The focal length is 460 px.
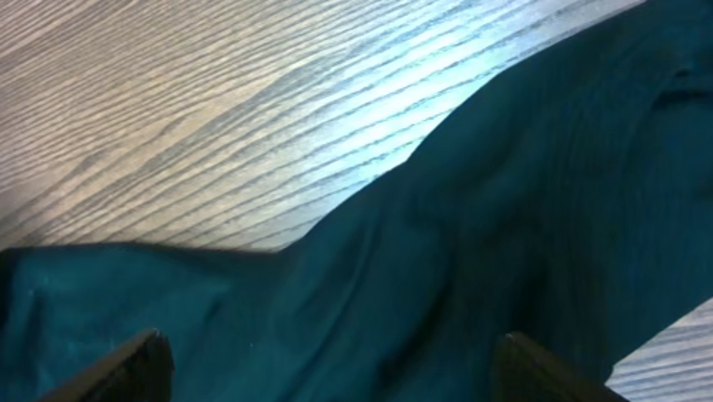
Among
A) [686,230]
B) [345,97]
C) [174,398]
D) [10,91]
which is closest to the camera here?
[686,230]

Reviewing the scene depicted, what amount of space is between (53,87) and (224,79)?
137mm

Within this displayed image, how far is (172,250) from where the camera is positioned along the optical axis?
0.988ft

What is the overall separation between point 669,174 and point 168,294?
0.289m

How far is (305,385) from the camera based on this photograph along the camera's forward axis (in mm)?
271

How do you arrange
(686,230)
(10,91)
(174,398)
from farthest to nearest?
(10,91)
(174,398)
(686,230)

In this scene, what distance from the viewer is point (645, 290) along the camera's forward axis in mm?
230

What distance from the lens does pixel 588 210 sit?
233 millimetres

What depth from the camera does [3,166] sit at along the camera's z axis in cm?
33.0

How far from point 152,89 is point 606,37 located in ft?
0.867

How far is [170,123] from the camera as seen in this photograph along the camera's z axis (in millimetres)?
294

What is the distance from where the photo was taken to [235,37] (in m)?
0.278

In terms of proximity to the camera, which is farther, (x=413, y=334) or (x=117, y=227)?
(x=117, y=227)

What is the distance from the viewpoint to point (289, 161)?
276mm

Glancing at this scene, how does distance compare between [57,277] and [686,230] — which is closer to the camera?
[686,230]

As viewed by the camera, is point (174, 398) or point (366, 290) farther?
point (174, 398)

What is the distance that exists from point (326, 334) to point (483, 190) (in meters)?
0.118

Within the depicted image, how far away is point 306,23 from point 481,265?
0.553 ft

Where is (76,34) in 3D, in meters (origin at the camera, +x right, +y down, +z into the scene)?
(-0.195, -0.116, 0.305)

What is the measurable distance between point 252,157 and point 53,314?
197 millimetres

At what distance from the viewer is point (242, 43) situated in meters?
0.277

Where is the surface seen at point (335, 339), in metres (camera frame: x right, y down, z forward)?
(-0.013, 0.079, 0.265)

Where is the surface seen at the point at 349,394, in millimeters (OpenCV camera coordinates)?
(-4, 110, 267)
